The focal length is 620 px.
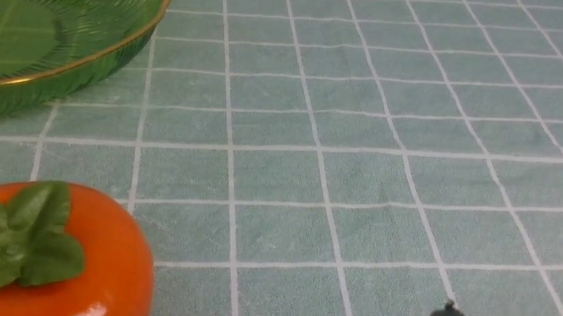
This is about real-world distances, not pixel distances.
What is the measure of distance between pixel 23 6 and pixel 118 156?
0.574 ft

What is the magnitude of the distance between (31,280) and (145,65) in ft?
0.73

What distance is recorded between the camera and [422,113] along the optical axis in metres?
0.38

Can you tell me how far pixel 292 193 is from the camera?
31.4 centimetres

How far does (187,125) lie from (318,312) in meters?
0.14

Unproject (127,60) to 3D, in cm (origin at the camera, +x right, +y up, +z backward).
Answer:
(-8.7, 5.5, -35.8)

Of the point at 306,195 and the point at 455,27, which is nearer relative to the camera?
the point at 306,195

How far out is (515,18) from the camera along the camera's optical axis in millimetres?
498

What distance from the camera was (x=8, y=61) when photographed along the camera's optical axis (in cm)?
37.8

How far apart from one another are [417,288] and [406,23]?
0.842 ft

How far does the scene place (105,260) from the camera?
0.670 feet

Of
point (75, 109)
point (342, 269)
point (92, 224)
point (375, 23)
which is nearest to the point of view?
point (92, 224)

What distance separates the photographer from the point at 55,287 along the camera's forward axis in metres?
0.19

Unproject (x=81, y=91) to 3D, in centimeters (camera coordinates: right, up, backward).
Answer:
(-11.5, 3.8, -36.3)

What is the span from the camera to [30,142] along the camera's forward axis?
0.32 metres

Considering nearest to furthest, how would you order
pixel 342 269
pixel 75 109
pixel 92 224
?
pixel 92 224 → pixel 342 269 → pixel 75 109

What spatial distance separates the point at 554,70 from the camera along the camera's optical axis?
17.37 inches

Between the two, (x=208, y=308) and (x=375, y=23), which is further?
(x=375, y=23)

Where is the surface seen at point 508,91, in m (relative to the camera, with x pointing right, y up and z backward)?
(0.148, 0.043, -0.413)

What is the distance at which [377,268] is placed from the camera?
280mm

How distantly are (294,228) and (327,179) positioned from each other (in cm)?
4.2

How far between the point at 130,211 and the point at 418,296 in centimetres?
13.7

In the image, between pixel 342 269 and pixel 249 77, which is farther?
pixel 249 77
